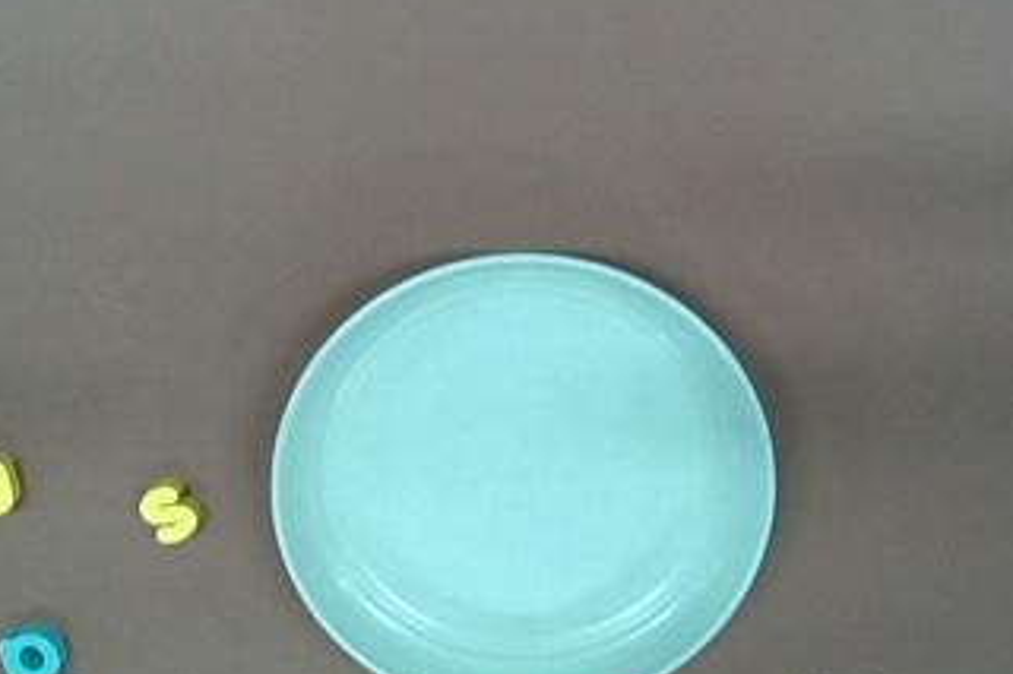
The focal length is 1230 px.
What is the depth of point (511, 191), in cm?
47.0
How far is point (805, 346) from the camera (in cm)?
48.7
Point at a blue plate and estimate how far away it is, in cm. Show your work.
Location: (523, 454)
Opposite edges: (273, 484), (773, 484)
Size in pixels = 773 - 273 = 500 px
Actual size ≈ 19.5 cm
Depth = focal length * actual size / size in pixels = 1230 * 19.5 / 500 = 48.0 cm
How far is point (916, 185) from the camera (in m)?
0.469
